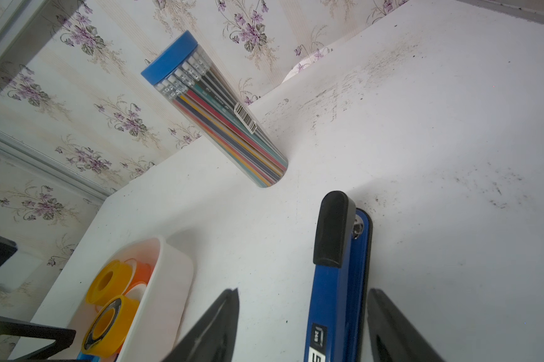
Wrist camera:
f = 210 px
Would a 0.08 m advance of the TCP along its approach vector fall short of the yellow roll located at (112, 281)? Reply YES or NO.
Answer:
YES
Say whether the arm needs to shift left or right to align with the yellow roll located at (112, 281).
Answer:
left
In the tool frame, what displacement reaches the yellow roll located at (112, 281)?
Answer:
0.256 m left, 0.155 m down and 0.135 m forward
